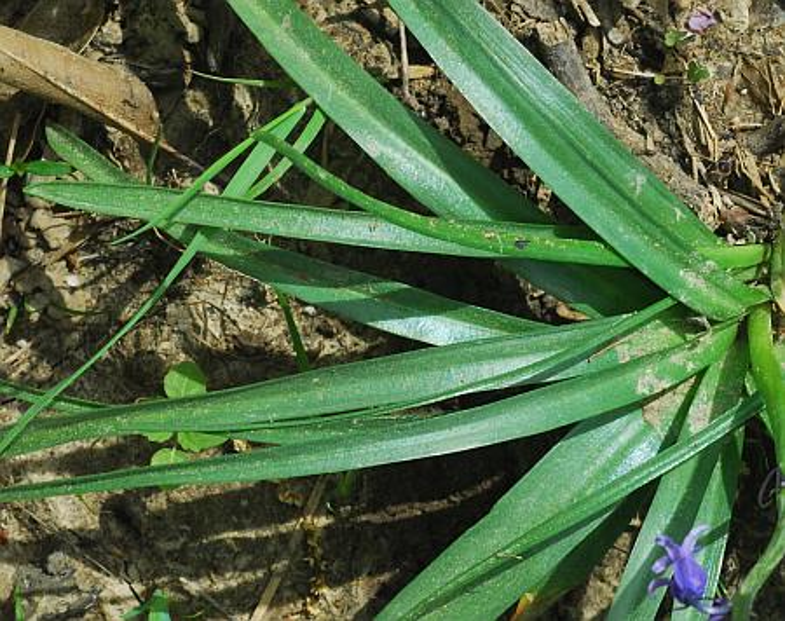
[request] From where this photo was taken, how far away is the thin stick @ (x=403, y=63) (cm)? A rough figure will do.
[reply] 53 cm
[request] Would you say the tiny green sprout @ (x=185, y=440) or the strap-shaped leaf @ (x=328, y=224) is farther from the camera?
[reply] the tiny green sprout
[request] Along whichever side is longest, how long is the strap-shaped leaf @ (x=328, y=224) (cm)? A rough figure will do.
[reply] 15 cm
